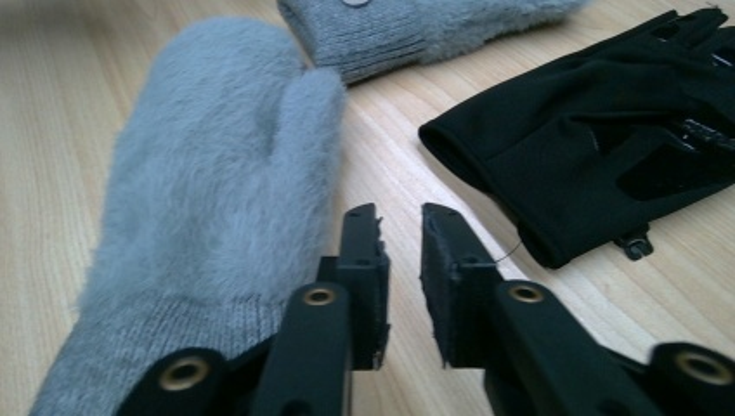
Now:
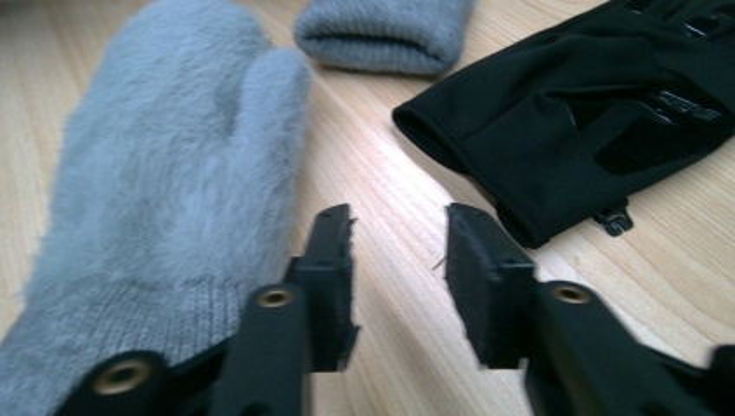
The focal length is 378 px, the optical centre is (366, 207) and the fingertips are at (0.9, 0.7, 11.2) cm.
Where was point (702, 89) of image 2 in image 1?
[728, 118]
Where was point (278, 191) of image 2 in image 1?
[317, 211]
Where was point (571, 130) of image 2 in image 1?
[594, 155]
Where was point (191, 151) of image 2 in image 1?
[235, 170]
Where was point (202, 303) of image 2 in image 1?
[250, 320]
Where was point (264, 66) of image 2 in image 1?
[302, 87]
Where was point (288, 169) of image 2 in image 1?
[326, 189]
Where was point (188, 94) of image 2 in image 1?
[230, 114]
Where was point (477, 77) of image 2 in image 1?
[503, 98]
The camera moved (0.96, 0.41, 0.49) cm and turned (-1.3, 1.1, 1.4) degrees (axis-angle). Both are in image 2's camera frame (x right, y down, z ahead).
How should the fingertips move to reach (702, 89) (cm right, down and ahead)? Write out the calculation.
Same point in image 1: (728, 118)
Lens distortion: small
Without the rotation = (728, 118) rotated by (1.3, -1.1, -1.4) degrees = (714, 102)
Parallax in y = 102 - 89 = 13 px
Pixels from centre = 102 - 207 = -105 px
Depth = (focal length * move down - pixels from centre * move ahead) / parallax = (378 * 0.41 - (-105) * 0.49) / 13 = (154.98 - (-51.45)) / 13 = 206.43 / 13 = 15.9 cm
Right of the camera: about 14.3 cm
Down from the camera: about -5.0 cm
From the fingertips = (right, down, depth) - fingertips = (14.3, -5.0, 15.9) - (0.9, 0.7, 11.2) = (13.4, -5.7, 4.7) cm
Between the fingers? no
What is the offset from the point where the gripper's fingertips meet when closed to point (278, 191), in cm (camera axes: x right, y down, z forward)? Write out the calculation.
Same point in image 1: (317, 211)
Lens distortion: small
Without the rotation = (317, 211) rotated by (1.3, -1.1, -1.4) degrees = (310, 204)
Parallax in x = 310 - 278 = 32 px
Pixels from centre = 310 - 366 = -56 px
Depth = (focal length * move right - pixels from centre * move ahead) / parallax = (378 * 0.96 - (-56) * 0.49) / 32 = (362.88 - (-27.44)) / 32 = 390.32 / 32 = 12.2 cm
Right of the camera = (x - centre x) * depth / focal length = (278 - 366) * 12.2 / 378 = -2.8 cm
Down from the camera = (y - centre y) * depth / focal length = (191 - 207) * 12.2 / 378 = -0.5 cm
From the fingertips = (right, down, depth) - fingertips = (-2.8, -0.5, 12.2) - (0.9, 0.7, 11.2) = (-3.7, -1.2, 1.0) cm
Between the fingers? maybe
